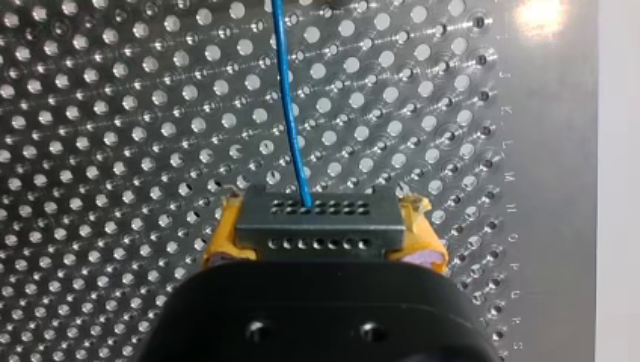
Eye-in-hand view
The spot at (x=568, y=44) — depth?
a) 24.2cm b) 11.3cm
a) 24.2cm
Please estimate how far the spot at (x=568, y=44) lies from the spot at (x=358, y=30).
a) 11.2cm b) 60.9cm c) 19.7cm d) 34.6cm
a) 11.2cm
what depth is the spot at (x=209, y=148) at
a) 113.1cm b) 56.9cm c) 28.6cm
c) 28.6cm
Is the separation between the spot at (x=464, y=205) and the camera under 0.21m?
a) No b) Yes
a) No
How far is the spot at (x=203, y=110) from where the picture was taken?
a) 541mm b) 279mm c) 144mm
b) 279mm
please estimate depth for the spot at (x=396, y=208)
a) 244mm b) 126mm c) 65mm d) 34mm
b) 126mm
